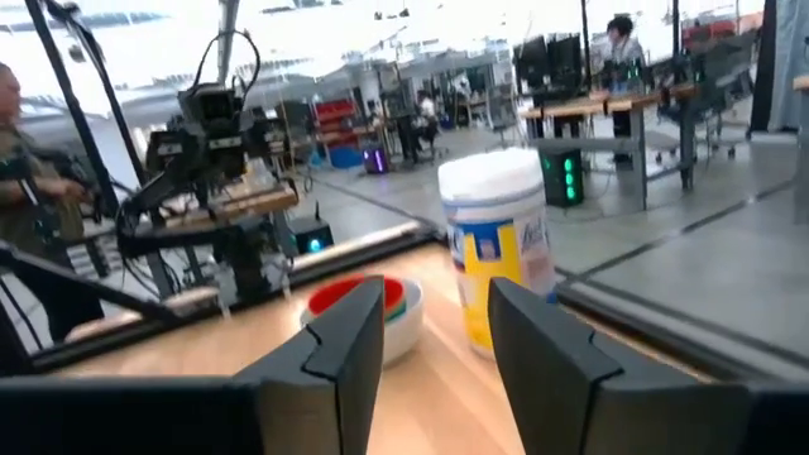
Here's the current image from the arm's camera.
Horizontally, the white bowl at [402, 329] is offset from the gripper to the left.
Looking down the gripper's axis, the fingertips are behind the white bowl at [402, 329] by 290 millimetres.
